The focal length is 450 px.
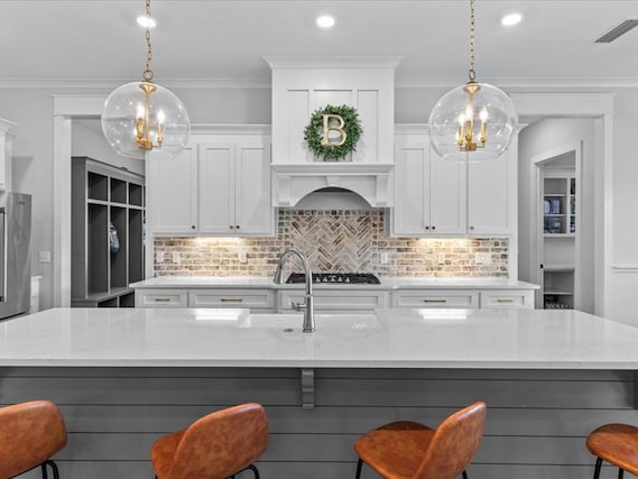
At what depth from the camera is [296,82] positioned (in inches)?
151

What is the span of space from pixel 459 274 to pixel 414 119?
1.55m

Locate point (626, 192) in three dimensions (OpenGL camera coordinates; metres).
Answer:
(2.91, 0.45, -4.27)

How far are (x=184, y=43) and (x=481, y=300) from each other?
126 inches

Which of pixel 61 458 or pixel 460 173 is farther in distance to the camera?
pixel 460 173

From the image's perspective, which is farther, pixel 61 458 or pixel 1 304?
pixel 1 304

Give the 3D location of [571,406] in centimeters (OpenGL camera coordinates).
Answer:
(104, -69, -186)

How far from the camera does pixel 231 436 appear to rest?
1.39 metres

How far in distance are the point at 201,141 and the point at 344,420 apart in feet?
9.81

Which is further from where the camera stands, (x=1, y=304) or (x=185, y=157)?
(x=185, y=157)

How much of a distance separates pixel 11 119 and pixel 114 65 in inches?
48.0

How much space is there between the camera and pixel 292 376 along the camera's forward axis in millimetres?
1852

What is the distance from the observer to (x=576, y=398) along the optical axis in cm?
186

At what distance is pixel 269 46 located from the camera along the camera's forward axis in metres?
3.54

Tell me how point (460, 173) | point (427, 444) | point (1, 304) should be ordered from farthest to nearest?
point (460, 173) > point (1, 304) > point (427, 444)

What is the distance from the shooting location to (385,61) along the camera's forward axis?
12.4ft

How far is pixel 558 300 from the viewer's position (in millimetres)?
6341

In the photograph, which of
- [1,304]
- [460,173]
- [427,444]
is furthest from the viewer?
[460,173]

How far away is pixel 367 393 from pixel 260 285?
2079 millimetres

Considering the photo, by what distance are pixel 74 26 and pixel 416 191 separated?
2987 millimetres

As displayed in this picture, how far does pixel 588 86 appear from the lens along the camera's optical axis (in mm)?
4231

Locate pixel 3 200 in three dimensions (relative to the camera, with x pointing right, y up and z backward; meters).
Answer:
(-2.43, 0.30, -3.40)

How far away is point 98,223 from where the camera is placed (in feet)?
17.2
